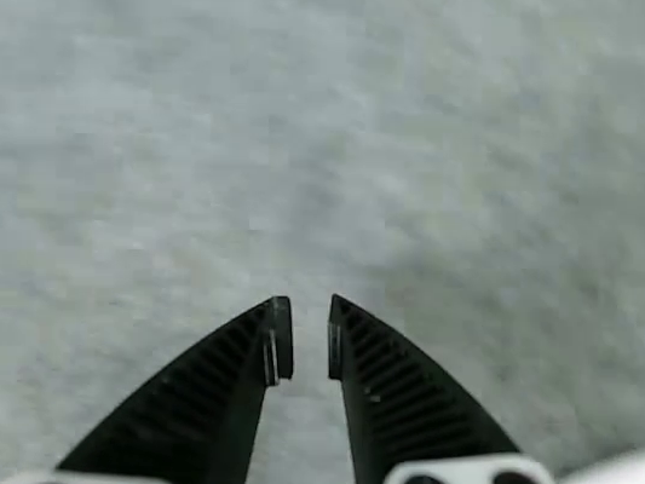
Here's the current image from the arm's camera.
What's the depth to the spot at pixel (427,300)? A rough figure will do. Answer in a sentence. -> It's about 19 centimeters away.
Any idea how far the spot at pixel (327,84) is from the spot at pixel (427,300)? A rough figure will do. Tell me briefly. -> Best guess: 8 centimeters.
So is the spot at pixel (188,128) further from the camera than 30 centimeters, would you say? (Y/N) -> N
Please determine how far apart the spot at pixel (404,173) and the spot at pixel (335,55) are. A rough figure will do. Tell me briefly. -> Close to 4 centimeters.
